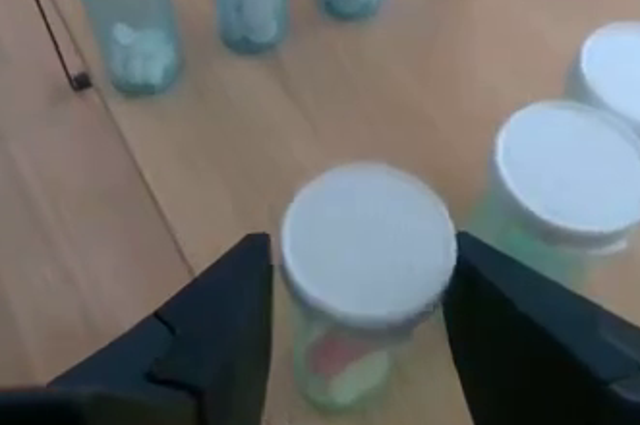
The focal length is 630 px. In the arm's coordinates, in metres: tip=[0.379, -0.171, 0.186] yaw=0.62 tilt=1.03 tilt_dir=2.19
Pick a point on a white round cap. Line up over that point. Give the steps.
White round cap: pixel (368, 284)
Where the gripper would land: (367, 255)
Error right in the image ≈ -0.002 m
Error up in the image ≈ -0.013 m
Image right, in the arm's axes = (cos(yaw), sin(yaw)) = (cos(0.62), sin(0.62)) = (0.814, 0.581)
Image up, in the arm's axes = (-sin(yaw), cos(yaw)) = (-0.581, 0.814)
Move = error right × image right + error up × image up = -0.002 × (0.814, 0.581) + (-0.013) × (-0.581, 0.814) = (0.006, -0.012) m
Target = tip + move = (0.379, -0.171) + (0.006, -0.012) = (0.385, -0.183) m
Length of the move = √(0.006² + (-0.012)²) = 0.013 m
Lined up already (within 0.02 m)? 0.013 < 0.02, so yes
